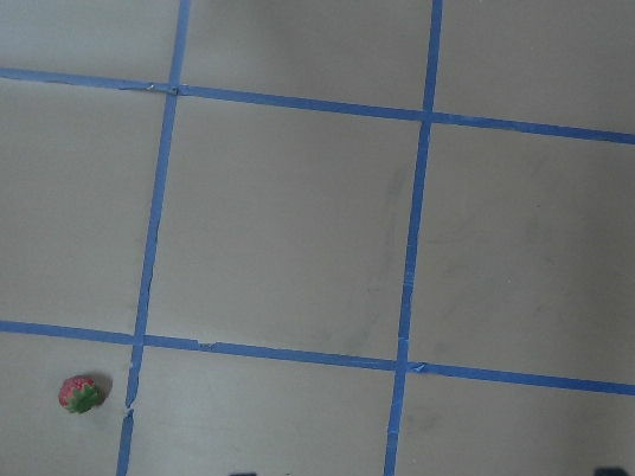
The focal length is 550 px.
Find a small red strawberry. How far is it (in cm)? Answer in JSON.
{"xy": [79, 393], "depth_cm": 47.7}
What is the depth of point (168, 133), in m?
0.513
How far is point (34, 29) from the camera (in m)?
0.514
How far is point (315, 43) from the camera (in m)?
0.518
